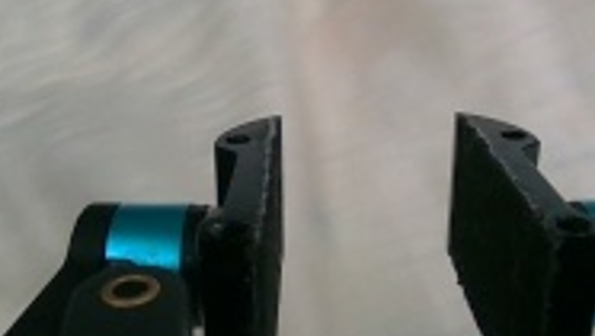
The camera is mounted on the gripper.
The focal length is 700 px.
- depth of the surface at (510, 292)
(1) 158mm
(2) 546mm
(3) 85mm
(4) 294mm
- (3) 85mm
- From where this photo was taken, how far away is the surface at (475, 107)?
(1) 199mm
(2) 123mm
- (1) 199mm
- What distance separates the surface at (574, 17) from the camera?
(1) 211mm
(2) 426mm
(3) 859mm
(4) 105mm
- (1) 211mm
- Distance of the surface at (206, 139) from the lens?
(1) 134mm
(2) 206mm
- (2) 206mm
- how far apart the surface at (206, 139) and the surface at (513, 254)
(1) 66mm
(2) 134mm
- (2) 134mm
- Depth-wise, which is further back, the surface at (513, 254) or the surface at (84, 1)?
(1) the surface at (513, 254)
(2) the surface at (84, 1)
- (2) the surface at (84, 1)
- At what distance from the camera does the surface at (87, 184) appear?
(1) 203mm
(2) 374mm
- (1) 203mm
